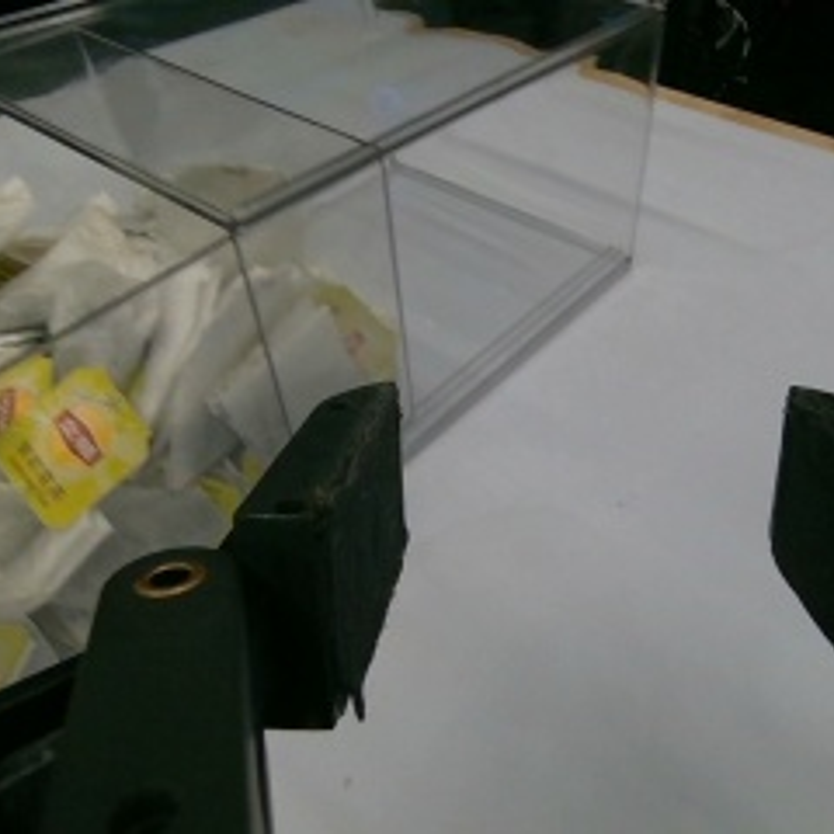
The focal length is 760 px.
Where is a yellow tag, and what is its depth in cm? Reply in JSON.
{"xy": [74, 446], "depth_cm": 17.2}
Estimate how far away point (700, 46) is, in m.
1.608
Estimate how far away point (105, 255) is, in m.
0.218
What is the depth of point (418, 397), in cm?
25.0
